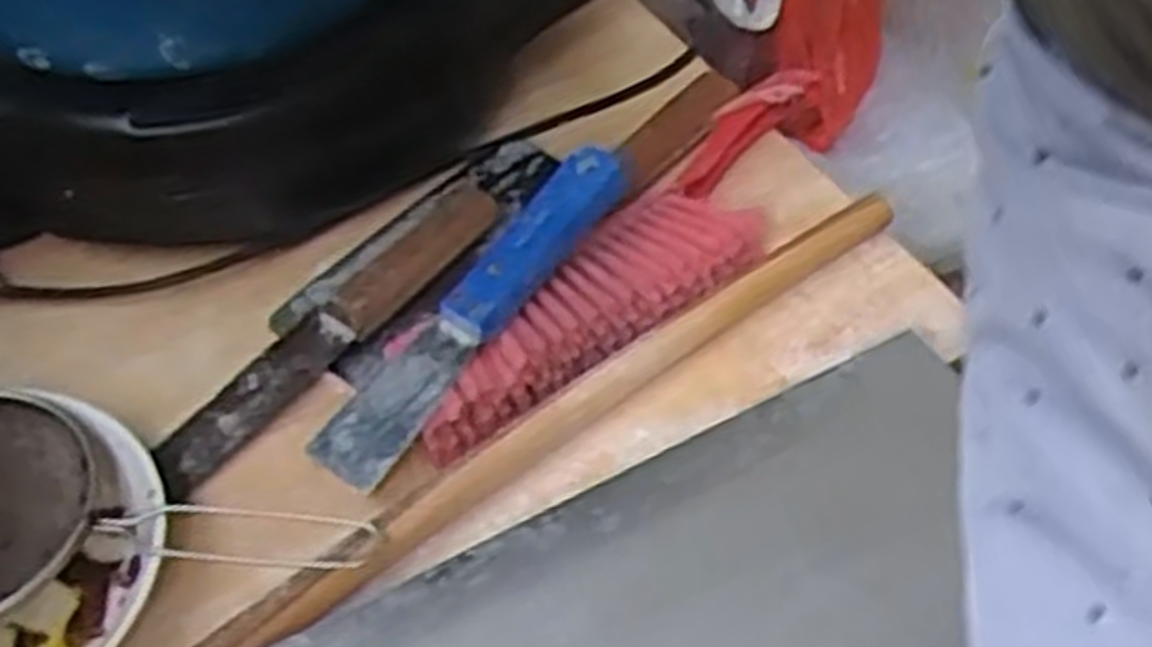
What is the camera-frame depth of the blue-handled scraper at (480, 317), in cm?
63.1
